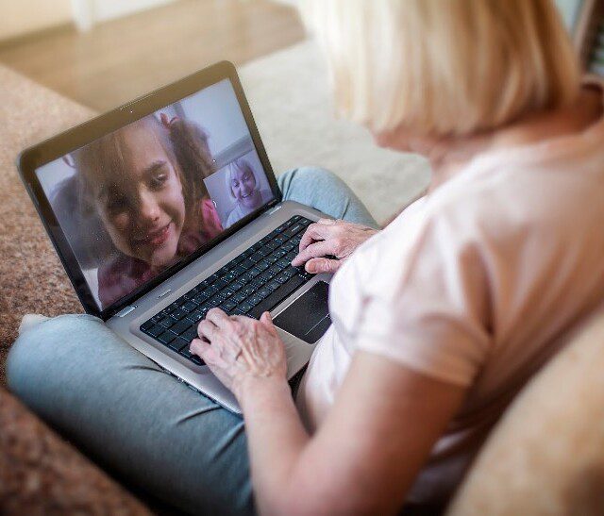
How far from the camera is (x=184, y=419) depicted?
2.72 feet

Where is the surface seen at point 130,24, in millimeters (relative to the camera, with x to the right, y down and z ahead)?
(-940, -1279, 3430)

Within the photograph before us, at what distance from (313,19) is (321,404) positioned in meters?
0.47

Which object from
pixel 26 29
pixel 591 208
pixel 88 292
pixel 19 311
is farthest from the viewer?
pixel 26 29

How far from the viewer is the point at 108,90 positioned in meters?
2.71

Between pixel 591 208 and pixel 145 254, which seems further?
pixel 145 254

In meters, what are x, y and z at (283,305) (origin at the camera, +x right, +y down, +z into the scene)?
(-0.03, 0.08, 1.05)

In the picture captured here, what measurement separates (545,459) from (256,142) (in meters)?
0.82

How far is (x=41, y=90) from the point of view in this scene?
2531 mm

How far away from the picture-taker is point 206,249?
115 cm

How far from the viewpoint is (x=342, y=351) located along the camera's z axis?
30.5 inches

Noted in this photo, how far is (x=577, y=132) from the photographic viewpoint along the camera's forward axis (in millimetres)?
607

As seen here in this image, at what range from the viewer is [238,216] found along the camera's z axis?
3.92 ft

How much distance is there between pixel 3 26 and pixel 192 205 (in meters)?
2.58

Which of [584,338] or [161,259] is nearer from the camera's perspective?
[584,338]

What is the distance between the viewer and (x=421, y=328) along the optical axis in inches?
21.5

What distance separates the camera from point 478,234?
544 mm

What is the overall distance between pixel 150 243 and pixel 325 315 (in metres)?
0.32

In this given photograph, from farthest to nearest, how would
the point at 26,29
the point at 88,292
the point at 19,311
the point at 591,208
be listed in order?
the point at 26,29 → the point at 19,311 → the point at 88,292 → the point at 591,208

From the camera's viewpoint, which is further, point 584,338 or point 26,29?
point 26,29

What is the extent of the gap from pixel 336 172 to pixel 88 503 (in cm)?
171

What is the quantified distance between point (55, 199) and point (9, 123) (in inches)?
60.2

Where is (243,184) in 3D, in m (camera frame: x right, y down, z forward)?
(-0.11, -0.14, 1.19)
